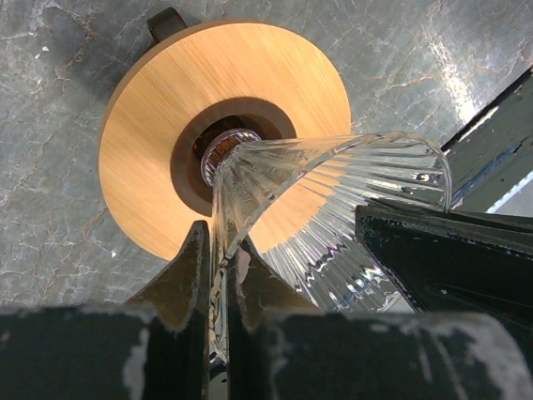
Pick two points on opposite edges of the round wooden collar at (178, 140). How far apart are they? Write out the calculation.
Physical size ≈ 10.8 cm
Edge pixels: (104, 193), (313, 46)
Size in pixels = sqrt((313 - 104)^2 + (193 - 46)^2) = 256 px
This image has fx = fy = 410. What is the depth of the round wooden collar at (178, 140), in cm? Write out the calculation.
Depth = focal length * physical size / size in pixels = 410 * 10.8 / 256 = 17.3 cm
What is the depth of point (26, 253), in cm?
27.8
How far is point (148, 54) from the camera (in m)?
0.15
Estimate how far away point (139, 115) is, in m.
0.16
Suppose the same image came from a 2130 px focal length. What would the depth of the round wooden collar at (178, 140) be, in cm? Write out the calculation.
Depth = focal length * physical size / size in pixels = 2130 * 10.8 / 256 = 89.9 cm
